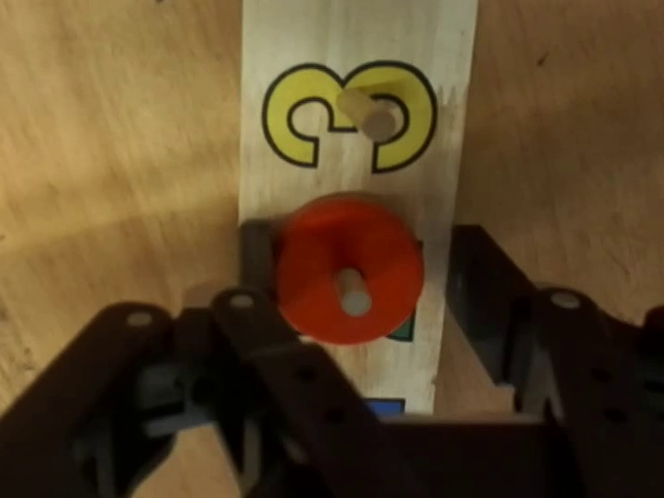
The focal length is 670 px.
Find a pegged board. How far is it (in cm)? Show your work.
Location: (358, 1)
Endpoints: (241, 120), (461, 126)
Size in pixels = √((461 − 241)² + (126 − 120)²) = 220 px
Physical size ≈ 5.5 cm
Depth = focal length × physical size / size in pixels = 670 × 5.5 / 220 = 16.8 cm
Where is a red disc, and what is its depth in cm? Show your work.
Location: (345, 232)
Endpoints: (350, 197), (350, 344)
Size in pixels = 344 − 197 = 147 px
Physical size ≈ 3.6 cm
Depth = focal length × physical size / size in pixels = 670 × 3.6 / 147 = 16.4 cm
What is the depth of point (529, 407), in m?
0.12
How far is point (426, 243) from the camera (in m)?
0.17
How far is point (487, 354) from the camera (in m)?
0.14
